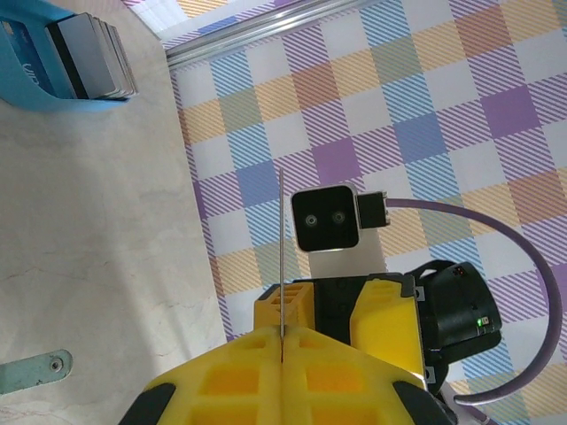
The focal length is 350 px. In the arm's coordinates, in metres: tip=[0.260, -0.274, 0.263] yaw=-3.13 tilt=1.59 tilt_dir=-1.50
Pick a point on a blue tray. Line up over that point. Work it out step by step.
Blue tray: pixel (19, 90)
Where the gripper would land: left of the picture
Offset right in the picture ≈ -0.122 m (measured in the arm's xy plane; from this camera angle, the point appears right of the landing spot)
Offset up in the picture ≈ 0.262 m
Picture right, in the arm's axes = (cos(yaw), sin(yaw)) = (cos(-3.13), sin(-3.13)) = (-1.000, -0.012)
Picture up, in the arm's axes = (-sin(yaw), cos(yaw)) = (0.012, -1.000)
Move = offset right × picture right + offset up × picture up = -0.122 × (-1.000, -0.012) + 0.262 × (0.012, -1.000) = (0.125, -0.261) m
New position = tip + move = (0.260, -0.274) + (0.125, -0.261) = (0.385, -0.535) m
Length of the move = √(0.125² + (-0.261)²) = 0.289 m
Lined up already (within 0.02 m)? 0.289 ≥ 0.02, so no
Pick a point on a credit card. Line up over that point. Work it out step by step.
Credit card: pixel (16, 31)
Where the gripper would land: left of the picture
Offset right in the picture ≈ -0.183 m (measured in the arm's xy plane; from this camera angle, the point appears right of the landing spot)
Offset up in the picture ≈ 0.326 m
Picture right, in the arm's axes = (cos(yaw), sin(yaw)) = (cos(-3.13), sin(-3.13)) = (-1.000, -0.012)
Picture up, in the arm's axes = (-sin(yaw), cos(yaw)) = (0.012, -1.000)
Move = offset right × picture right + offset up × picture up = -0.183 × (-1.000, -0.012) + 0.326 × (0.012, -1.000) = (0.187, -0.324) m
New position = tip + move = (0.260, -0.274) + (0.187, -0.324) = (0.447, -0.598) m
Length of the move = √(0.187² + (-0.324)²) = 0.374 m
Lined up already (within 0.02 m)? 0.374 ≥ 0.02, so no
